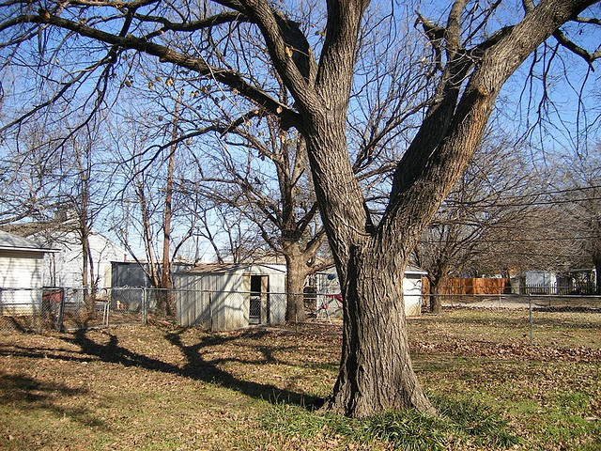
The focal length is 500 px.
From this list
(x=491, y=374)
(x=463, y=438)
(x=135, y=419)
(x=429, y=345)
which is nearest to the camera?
(x=463, y=438)

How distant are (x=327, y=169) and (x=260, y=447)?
11.4 ft

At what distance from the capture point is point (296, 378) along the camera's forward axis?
378 inches

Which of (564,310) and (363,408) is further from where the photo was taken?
(564,310)

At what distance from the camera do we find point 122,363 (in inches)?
441

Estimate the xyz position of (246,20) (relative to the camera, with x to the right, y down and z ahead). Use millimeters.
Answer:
(-823, -3129, 7598)

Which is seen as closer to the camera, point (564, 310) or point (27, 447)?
point (27, 447)

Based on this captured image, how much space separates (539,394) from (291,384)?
415 cm

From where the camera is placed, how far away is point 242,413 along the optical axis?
7.18 m

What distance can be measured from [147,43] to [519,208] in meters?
16.8

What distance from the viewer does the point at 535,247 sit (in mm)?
25016

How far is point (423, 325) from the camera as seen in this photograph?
18.7 m

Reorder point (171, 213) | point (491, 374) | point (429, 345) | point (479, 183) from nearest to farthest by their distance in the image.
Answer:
point (491, 374) → point (429, 345) → point (479, 183) → point (171, 213)

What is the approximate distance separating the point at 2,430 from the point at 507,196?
54.3ft

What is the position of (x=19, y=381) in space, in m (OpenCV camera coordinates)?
(-5.14, 2.86, 9.10)

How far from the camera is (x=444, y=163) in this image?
19.4 ft

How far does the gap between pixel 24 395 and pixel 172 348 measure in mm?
5498

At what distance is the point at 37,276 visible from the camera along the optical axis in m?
21.6

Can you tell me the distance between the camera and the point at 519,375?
938 centimetres

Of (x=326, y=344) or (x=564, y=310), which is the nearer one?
(x=326, y=344)

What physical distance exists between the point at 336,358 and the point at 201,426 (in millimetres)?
5381

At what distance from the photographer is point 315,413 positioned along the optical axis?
255 inches

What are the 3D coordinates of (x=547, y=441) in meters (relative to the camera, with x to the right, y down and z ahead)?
(2.94, 2.57, 5.95)
